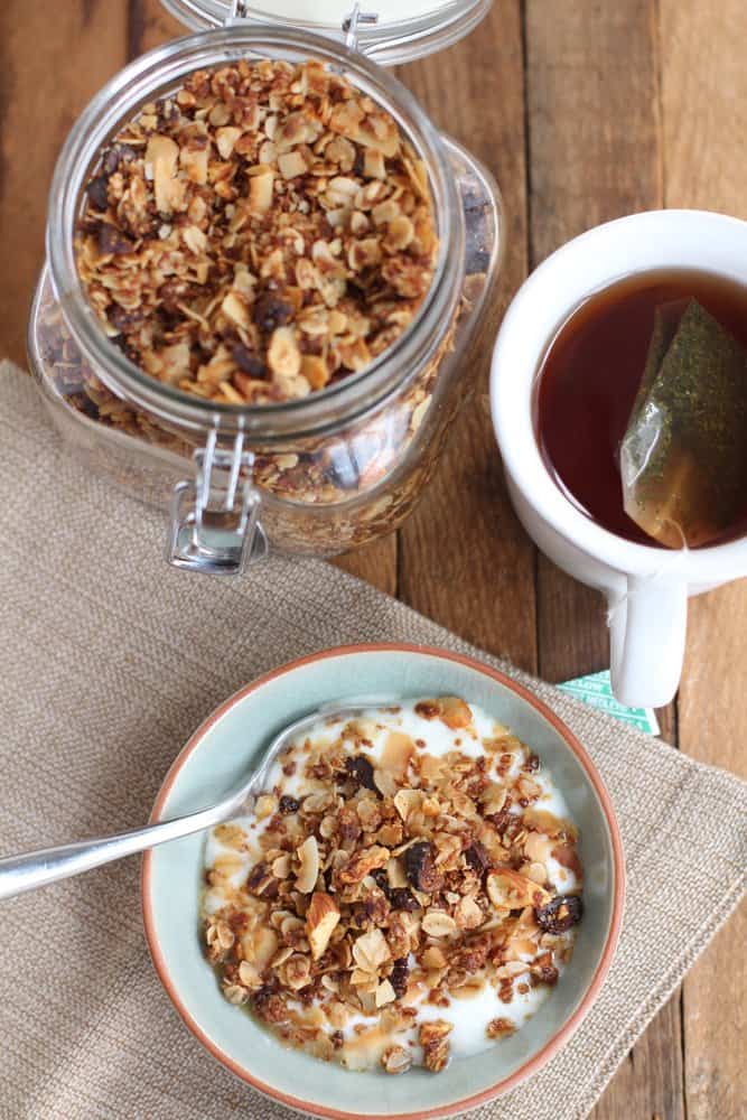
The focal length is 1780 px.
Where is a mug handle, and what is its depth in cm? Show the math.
Position in the image: (647, 641)
Edge pixels: (641, 707), (654, 576)
Size in the image = √((654 − 641)² + (707 − 576)²) = 132 px
Real size ≈ 3.3 cm
Distance = focal length × real size ÷ size in the image = 1780 × 3.3 ÷ 132 = 44.5 cm
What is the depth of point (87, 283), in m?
0.408
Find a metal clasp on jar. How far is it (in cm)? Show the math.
Position in the image: (217, 513)
Edge pixels: (209, 574), (240, 432)
Size in the image = √((240 − 209)² + (574 − 432)²) = 145 px
Real size ≈ 3.4 cm
Distance = focal length × real size ÷ size in the image = 1780 × 3.4 ÷ 145 = 41.7 cm
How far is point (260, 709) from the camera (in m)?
0.503
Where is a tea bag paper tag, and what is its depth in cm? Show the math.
Position in the image: (608, 702)
Edge pixels: (566, 681), (659, 729)
Size in the image = √((659 − 566)² + (729 − 681)²) = 105 px
Real size ≈ 3.1 cm
Distance = focal length × real size ÷ size in the image = 1780 × 3.1 ÷ 105 = 52.6 cm
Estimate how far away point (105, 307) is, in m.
0.408
